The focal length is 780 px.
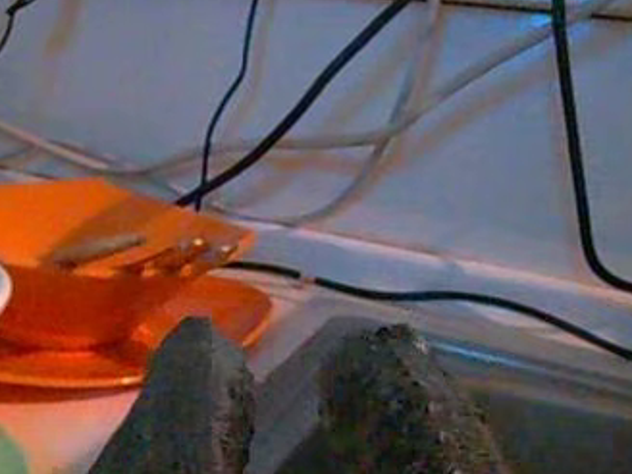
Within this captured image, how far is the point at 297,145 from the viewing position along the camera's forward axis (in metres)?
0.536

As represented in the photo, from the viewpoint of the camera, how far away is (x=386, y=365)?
8.6 centimetres

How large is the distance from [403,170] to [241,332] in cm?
18.8

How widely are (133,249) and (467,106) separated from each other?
228mm

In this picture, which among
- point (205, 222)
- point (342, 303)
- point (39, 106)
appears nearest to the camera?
point (205, 222)

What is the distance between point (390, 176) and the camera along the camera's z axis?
1.746 feet

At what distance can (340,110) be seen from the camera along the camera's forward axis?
1.734 feet

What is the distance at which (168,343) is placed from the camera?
0.299ft

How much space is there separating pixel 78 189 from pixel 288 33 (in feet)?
0.574

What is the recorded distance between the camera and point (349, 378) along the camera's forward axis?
0.091 meters

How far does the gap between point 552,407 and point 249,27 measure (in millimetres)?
310

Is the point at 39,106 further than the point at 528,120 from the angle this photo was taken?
Yes

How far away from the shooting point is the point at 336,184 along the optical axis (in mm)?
544

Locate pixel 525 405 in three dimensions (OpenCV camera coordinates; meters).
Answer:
(0.113, 0.093, 0.428)

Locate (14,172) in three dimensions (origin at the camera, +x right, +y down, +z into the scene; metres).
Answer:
(-0.247, -0.052, 0.615)

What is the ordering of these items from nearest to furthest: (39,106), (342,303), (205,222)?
(205,222), (342,303), (39,106)

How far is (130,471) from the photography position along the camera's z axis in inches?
2.61

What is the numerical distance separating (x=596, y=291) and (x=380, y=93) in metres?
0.187

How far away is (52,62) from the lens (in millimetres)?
589

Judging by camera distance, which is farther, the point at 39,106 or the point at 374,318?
the point at 39,106

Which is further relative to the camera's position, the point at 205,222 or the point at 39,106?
the point at 39,106

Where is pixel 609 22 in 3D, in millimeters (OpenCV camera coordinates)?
(169, -124, 478)

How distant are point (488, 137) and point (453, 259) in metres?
0.083
